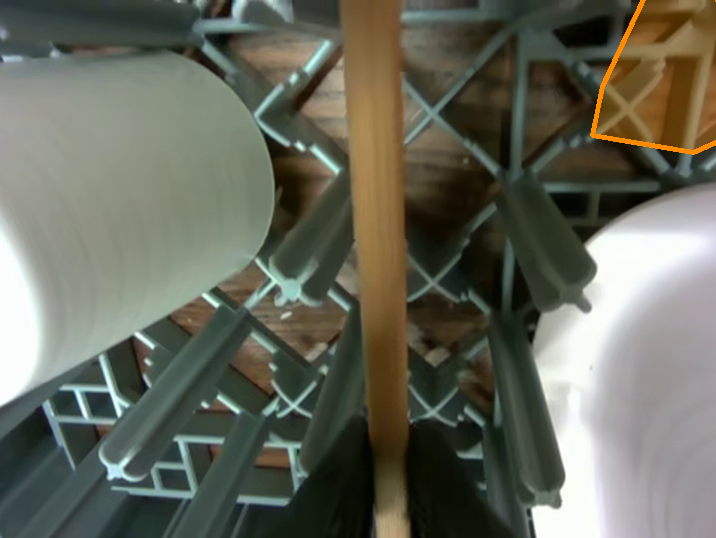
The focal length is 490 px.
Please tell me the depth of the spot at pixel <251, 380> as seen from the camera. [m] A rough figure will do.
0.23 m

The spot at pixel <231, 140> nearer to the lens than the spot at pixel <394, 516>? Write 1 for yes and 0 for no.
0

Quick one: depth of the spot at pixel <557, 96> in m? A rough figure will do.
0.15 m

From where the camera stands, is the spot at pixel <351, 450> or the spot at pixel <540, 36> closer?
The spot at pixel <351, 450>

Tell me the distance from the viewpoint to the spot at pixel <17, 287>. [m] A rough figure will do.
0.08 m

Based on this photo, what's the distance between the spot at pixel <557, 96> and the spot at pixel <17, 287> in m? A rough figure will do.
0.15 m

